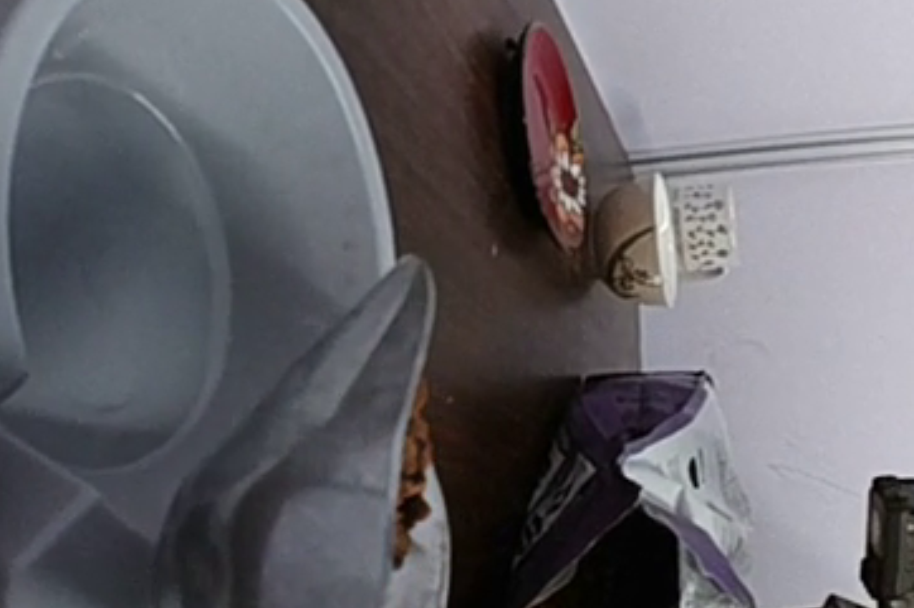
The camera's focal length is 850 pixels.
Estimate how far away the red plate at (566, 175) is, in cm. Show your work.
Real size: about 15.6 cm
Opposite edges: (539, 22), (567, 248)
Apparent size = sqrt((567 - 539)^2 + (248 - 22)^2) = 228 px
Depth = focal length * real size / apparent size = 850 * 15.6 / 228 = 58.2 cm
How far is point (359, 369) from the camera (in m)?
0.118
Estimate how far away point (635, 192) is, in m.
0.677
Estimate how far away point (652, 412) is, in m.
0.492
